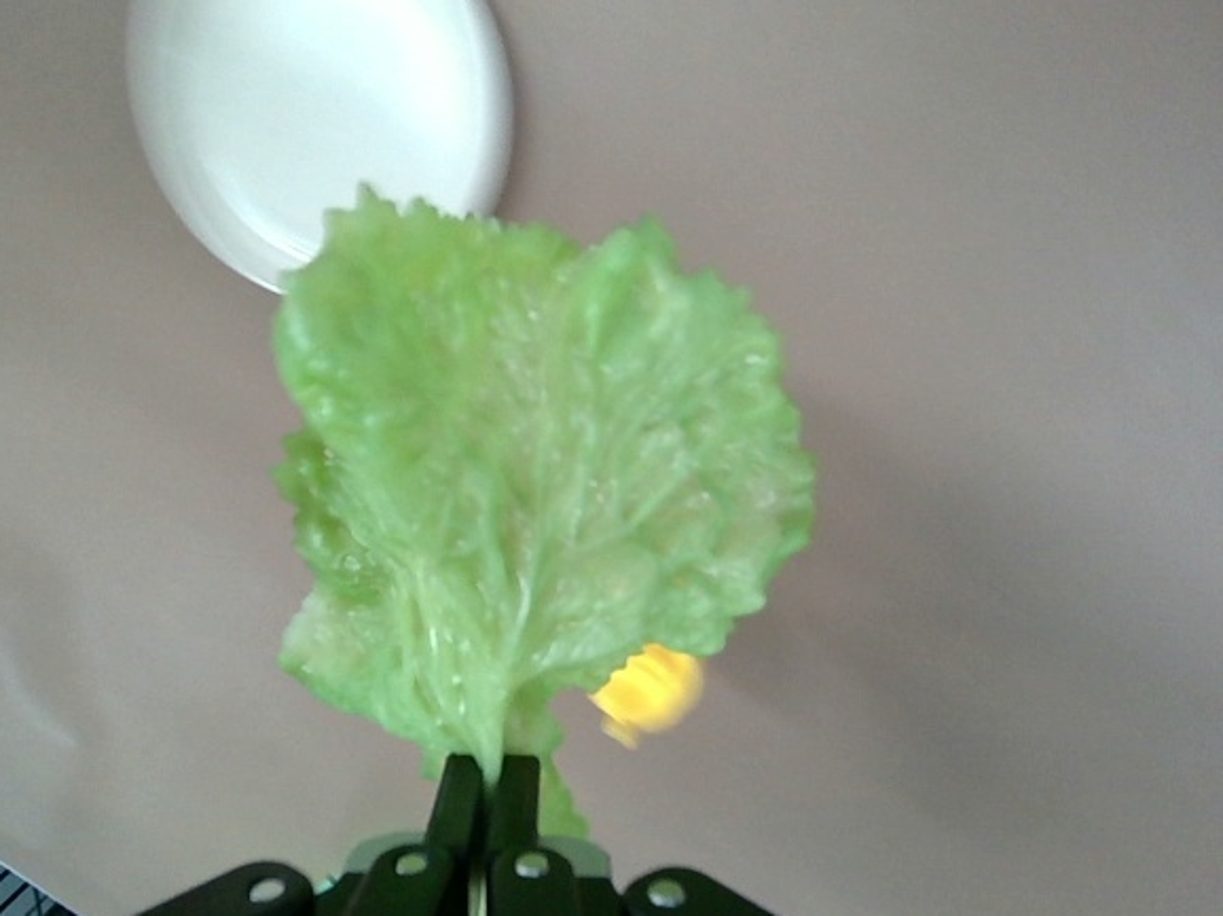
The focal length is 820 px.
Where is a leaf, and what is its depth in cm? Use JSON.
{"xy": [542, 472], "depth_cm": 15.8}
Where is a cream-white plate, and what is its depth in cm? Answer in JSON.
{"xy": [318, 117], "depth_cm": 42.4}
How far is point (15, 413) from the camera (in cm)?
56.0
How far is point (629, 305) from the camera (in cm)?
17.4
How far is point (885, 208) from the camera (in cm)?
38.1
